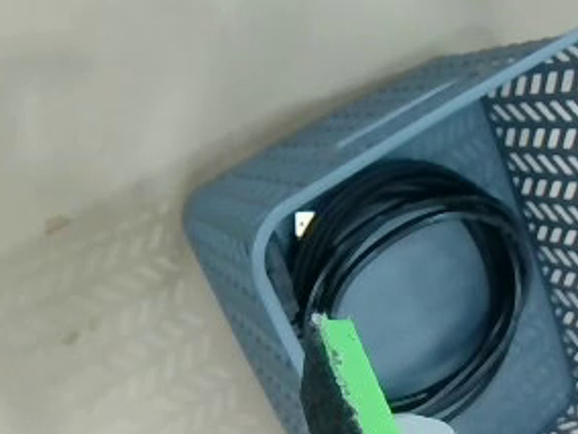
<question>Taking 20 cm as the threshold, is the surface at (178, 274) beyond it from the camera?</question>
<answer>yes</answer>
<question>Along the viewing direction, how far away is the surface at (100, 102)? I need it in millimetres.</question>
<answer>367 mm</answer>
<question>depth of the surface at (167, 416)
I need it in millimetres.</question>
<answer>381 mm</answer>
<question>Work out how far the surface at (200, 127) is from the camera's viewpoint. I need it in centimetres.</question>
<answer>36.6 cm</answer>
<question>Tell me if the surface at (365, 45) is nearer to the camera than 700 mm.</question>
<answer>yes</answer>
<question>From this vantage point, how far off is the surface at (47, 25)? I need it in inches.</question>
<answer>14.3 in</answer>
